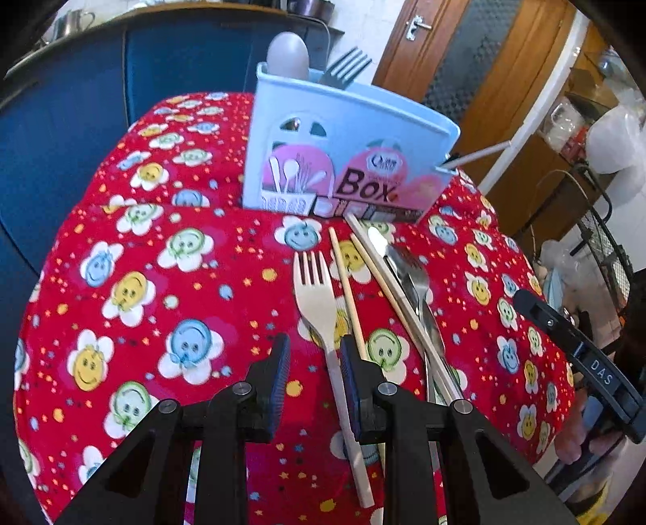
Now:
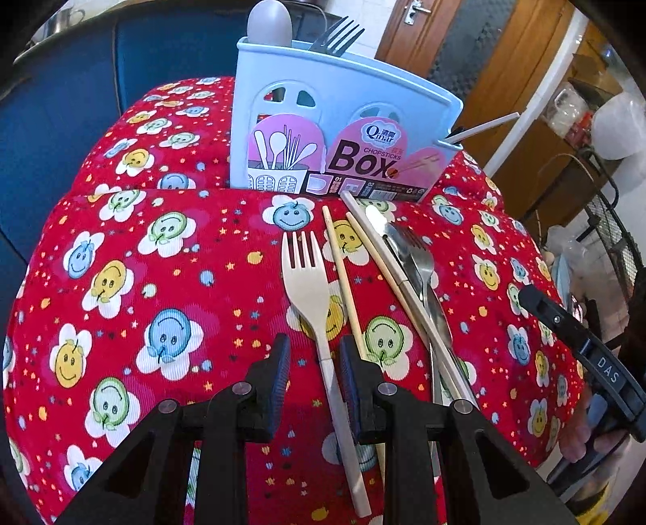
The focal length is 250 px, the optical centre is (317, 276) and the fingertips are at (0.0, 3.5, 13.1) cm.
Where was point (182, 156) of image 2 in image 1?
[196, 173]
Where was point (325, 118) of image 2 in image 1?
[335, 148]
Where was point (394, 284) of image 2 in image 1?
[393, 300]
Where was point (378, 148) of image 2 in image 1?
[381, 176]
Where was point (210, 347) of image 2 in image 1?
[229, 354]
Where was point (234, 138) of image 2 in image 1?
[250, 162]
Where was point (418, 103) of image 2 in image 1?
[419, 135]
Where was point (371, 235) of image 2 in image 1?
[373, 255]
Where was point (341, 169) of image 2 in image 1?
[347, 194]
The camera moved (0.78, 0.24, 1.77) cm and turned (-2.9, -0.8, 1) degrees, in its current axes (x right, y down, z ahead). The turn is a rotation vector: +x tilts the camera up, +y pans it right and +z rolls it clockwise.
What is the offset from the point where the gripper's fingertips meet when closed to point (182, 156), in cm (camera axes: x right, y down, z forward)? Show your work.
In image 1: (196, 173)
Lens distortion: too large to triangulate
Depth by eye ≈ 18.9 cm
Right of the camera ≈ -12.6 cm
Down from the camera ≈ -11.2 cm
From the fingertips = (right, down, depth) − fingertips = (-12.6, -11.2, 18.9) − (0.0, 3.5, 13.1) = (-12.6, -14.7, 5.8) cm
Between the fingers? no
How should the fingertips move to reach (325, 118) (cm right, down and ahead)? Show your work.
In image 1: (335, 148)
Lens distortion: too large to triangulate
Depth by eye ≈ 13.4 cm
Right of the camera ≈ 0.5 cm
Down from the camera ≈ -9.9 cm
From the fingertips = (right, down, depth) − fingertips = (0.5, -9.9, 13.4) − (0.0, 3.5, 13.1) = (0.5, -13.4, 0.3) cm
Between the fingers? no
